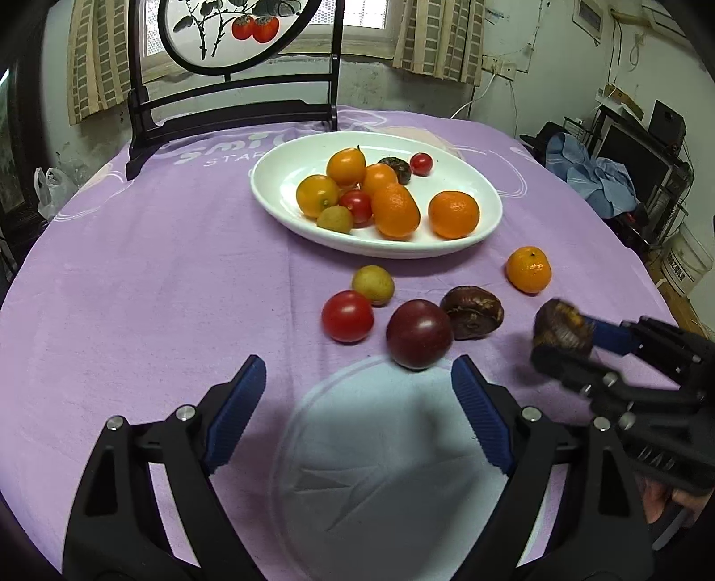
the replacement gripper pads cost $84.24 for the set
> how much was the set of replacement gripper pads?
$84.24
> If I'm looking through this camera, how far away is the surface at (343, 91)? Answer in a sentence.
The surface at (343, 91) sits about 85.0 cm away.
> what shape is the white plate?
oval
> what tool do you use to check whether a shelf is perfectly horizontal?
a spirit level
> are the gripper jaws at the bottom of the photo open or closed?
open
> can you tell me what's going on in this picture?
two black grippers are at a table with a purple cloth, where small fruits sit on a white plate and around it, and one gripper is holding a dark, wrinkled item.
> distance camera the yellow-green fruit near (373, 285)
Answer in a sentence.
I'd estimate 17.2 cm.
